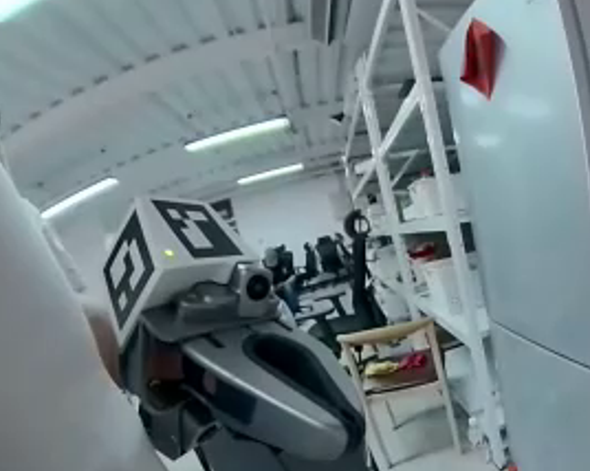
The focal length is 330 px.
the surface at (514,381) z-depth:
0.88 metres
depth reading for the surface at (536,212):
0.64 metres
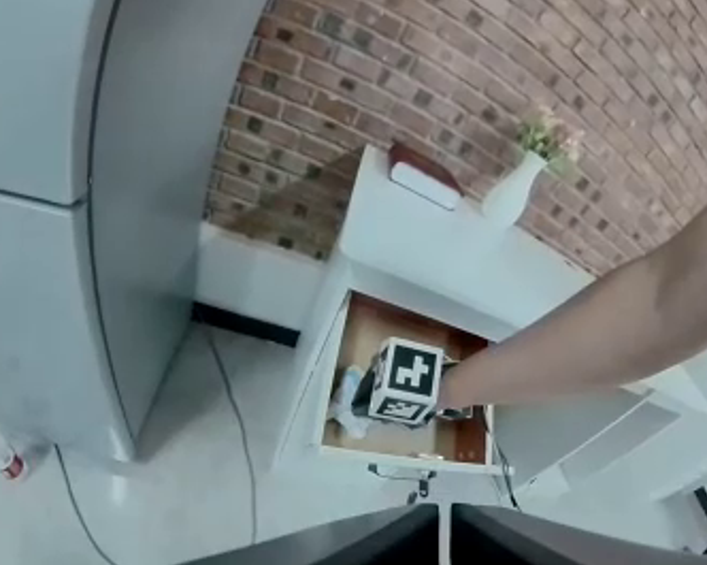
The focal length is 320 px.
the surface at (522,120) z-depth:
0.87 metres
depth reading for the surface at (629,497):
1.12 metres
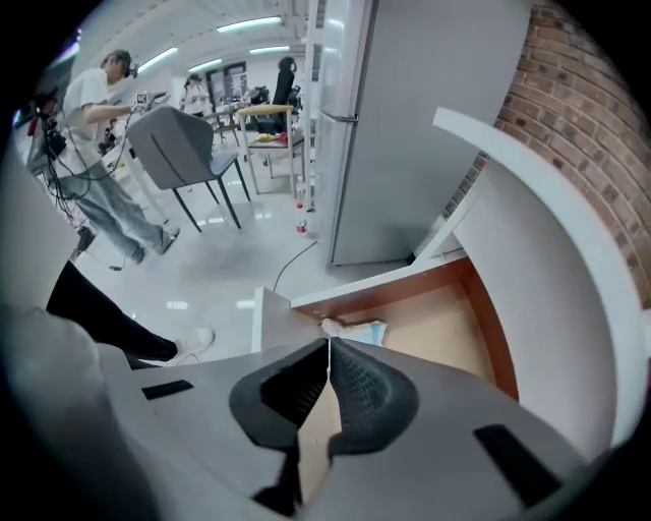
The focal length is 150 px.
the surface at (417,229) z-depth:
0.77 metres
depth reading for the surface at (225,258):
0.94 metres
